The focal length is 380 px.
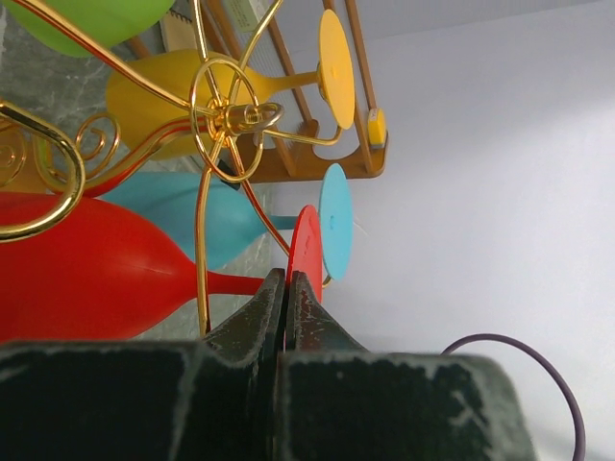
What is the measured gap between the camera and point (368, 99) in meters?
0.577

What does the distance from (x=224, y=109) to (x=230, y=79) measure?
3.0cm

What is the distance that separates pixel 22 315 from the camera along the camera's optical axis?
124mm

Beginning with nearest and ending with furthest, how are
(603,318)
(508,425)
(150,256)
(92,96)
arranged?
(508,425)
(150,256)
(92,96)
(603,318)

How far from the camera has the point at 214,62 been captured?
165 mm

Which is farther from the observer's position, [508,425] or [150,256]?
[150,256]

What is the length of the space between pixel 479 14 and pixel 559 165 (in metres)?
0.368

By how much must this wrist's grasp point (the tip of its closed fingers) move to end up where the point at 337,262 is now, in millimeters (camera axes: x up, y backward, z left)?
(-1, -98, -19)

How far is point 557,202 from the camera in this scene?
2.505 ft

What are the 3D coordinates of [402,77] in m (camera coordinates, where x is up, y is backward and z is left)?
(0.369, -0.887, -0.227)

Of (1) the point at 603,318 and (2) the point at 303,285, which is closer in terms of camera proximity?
(2) the point at 303,285

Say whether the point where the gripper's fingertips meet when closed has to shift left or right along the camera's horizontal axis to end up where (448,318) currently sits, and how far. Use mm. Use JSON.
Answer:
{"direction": "right", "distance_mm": 310}

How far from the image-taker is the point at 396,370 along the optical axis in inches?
1.28

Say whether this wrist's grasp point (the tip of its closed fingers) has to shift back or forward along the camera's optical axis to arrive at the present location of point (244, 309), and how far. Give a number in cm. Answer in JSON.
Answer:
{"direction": "back", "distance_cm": 4.7}

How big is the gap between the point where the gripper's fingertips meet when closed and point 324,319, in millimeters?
55

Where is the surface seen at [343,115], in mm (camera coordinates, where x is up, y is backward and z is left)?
(80, -255, -25)

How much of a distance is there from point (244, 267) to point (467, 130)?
573 millimetres

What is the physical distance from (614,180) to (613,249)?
0.137 meters

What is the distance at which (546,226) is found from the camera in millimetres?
769

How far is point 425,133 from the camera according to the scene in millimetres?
858

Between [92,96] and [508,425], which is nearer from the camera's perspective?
[508,425]

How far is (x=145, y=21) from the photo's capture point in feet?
0.754

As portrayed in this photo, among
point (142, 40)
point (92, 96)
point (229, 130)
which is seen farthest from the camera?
point (142, 40)

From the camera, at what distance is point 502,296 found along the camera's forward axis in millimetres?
792

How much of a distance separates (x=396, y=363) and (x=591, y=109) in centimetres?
94.8

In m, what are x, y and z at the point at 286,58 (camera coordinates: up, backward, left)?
(0.284, -0.607, 0.032)

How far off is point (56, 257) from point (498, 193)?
2.751 feet
